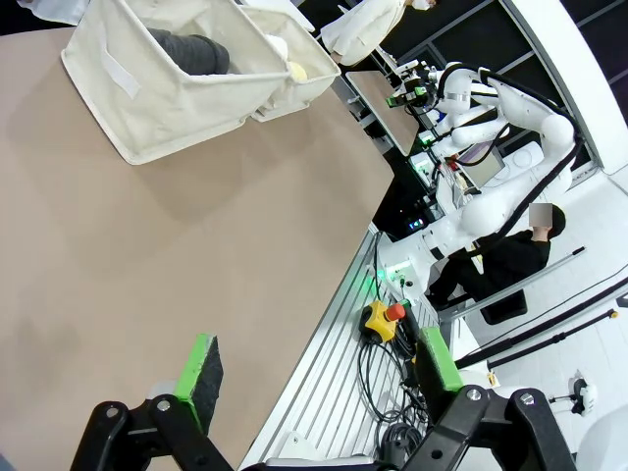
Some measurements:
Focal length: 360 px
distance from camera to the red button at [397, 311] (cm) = 82
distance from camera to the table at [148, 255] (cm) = 35
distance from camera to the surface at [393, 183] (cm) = 202
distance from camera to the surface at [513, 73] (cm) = 338
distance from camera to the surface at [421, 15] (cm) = 339
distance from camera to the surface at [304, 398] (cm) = 60
